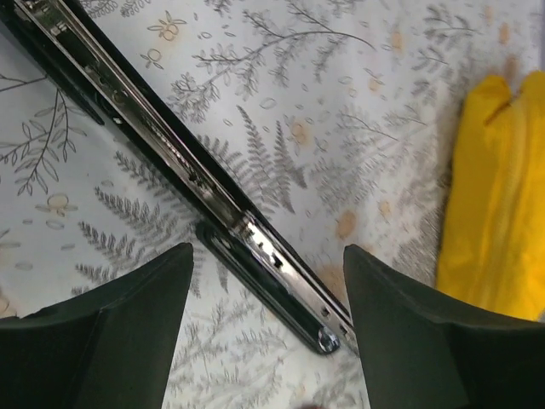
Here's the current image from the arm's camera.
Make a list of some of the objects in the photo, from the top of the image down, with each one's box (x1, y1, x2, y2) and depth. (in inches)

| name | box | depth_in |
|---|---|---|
| black metal utility knife | [0, 0, 357, 354] | 4.6 |
| yellow package | [437, 72, 545, 320] | 11.2 |

